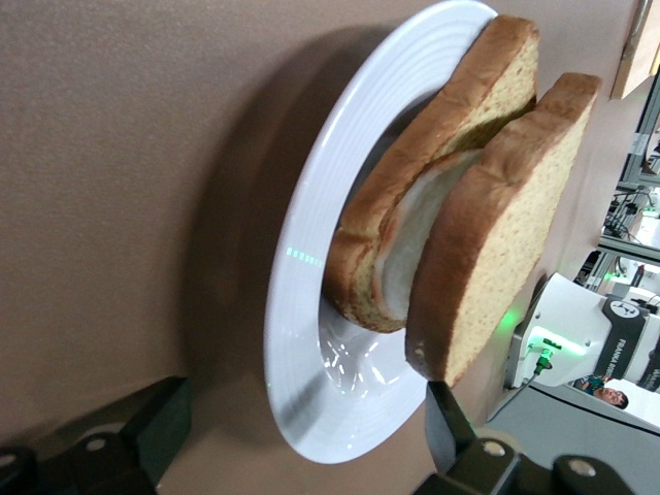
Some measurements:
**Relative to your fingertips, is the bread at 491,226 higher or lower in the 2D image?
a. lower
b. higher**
b. higher

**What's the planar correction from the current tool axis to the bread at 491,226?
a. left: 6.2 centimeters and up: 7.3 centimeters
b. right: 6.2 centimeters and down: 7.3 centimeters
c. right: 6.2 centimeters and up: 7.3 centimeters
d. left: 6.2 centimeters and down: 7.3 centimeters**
c. right: 6.2 centimeters and up: 7.3 centimeters

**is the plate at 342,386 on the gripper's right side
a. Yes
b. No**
a. Yes

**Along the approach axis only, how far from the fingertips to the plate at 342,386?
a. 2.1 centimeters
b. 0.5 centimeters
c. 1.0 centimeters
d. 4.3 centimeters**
a. 2.1 centimeters

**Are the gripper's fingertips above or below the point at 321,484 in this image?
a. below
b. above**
b. above

